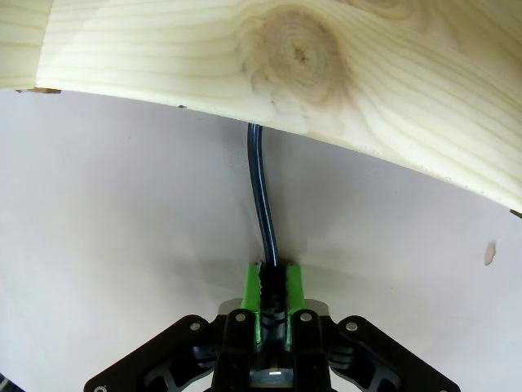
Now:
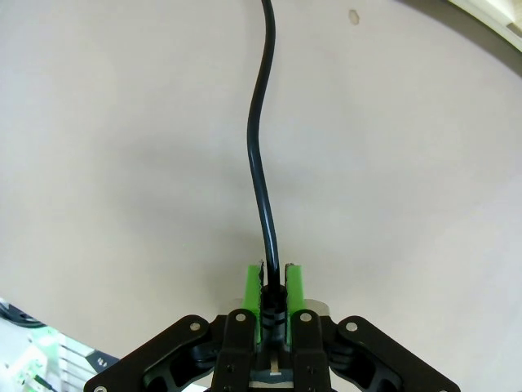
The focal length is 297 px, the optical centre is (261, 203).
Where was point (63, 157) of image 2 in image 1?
hidden
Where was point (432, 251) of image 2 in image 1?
out of view
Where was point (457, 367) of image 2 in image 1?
out of view
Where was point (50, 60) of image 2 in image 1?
[71, 283]
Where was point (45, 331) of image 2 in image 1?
out of view
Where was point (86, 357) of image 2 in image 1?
out of view
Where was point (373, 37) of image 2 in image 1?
[500, 276]
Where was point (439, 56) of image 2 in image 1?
out of view
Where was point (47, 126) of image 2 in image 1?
[105, 353]
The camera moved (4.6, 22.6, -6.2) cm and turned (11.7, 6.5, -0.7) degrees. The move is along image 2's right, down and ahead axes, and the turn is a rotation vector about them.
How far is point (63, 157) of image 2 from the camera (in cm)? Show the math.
Match in image 1: hidden, so can't triangulate
Depth by eye ≈ 21.7 cm
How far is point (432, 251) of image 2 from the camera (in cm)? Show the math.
Match in image 1: out of view, so can't triangulate
Depth by eye ≈ 23.3 cm
